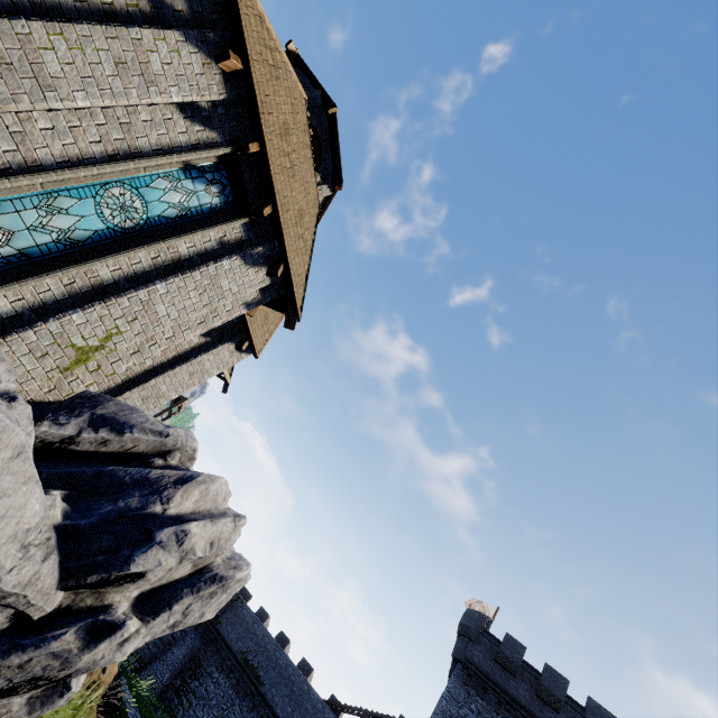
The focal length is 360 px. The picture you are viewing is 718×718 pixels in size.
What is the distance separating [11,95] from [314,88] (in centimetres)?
1053

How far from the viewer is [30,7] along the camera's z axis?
4.92 meters

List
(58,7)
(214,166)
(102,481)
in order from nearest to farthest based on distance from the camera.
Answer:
(58,7) → (102,481) → (214,166)

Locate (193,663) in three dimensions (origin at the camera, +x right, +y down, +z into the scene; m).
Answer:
(-12.76, 23.48, 27.67)

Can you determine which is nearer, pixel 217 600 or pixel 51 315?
pixel 51 315

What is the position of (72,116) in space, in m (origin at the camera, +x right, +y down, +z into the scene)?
(-4.46, -3.78, 5.59)

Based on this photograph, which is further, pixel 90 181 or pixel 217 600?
pixel 217 600

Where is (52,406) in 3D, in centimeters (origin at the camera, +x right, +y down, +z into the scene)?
(-556, 86, 651)

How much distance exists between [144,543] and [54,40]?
7816 mm

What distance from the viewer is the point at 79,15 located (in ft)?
17.3

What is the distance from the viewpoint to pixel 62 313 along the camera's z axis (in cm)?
617

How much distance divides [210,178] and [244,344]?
575 centimetres

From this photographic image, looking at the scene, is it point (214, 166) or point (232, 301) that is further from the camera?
point (232, 301)

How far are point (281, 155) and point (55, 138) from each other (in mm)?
4298

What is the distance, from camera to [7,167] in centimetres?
525

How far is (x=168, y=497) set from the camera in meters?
7.18

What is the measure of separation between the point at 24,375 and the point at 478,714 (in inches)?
1150

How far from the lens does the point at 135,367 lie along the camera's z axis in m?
10.4

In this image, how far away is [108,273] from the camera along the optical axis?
21.7 ft

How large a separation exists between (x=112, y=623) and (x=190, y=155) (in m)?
8.50

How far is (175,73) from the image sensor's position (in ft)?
20.4

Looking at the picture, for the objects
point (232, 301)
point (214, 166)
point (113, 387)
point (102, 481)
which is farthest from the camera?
point (113, 387)

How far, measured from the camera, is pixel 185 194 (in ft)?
24.1
